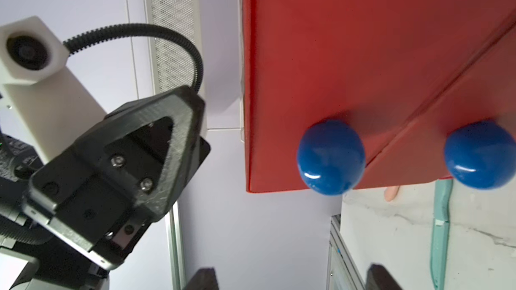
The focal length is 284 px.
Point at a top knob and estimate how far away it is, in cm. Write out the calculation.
Position in the image: (330, 156)
Endpoints: (317, 124), (344, 193)
Span in pixels = √((344 − 317)² + (193 − 124)²) = 74 px
Physical span ≈ 3.0 cm
Depth = focal length × physical span / span in pixels = 284 × 3.0 / 74 = 11.5 cm
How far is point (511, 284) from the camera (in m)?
0.246
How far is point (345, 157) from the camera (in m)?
0.115
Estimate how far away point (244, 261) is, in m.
0.749
